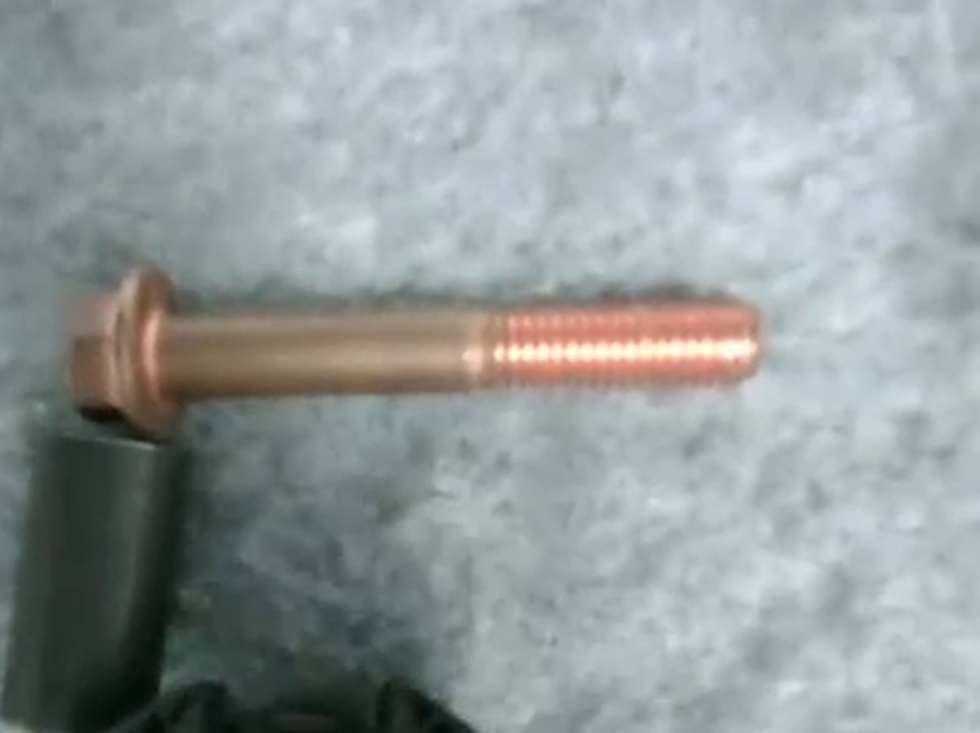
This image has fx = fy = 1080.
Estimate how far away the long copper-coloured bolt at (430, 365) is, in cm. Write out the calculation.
Physical size: about 7.5 cm
Endpoints: (71, 349), (734, 380)
Apparent size = sqrt((734 - 71)^2 + (380 - 349)^2) = 664 px
Distance = focal length * physical size / apparent size = 1080 * 7.5 / 664 = 12.2 cm
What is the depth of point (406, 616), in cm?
12.9
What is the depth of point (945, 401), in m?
0.115
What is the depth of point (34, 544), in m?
0.129
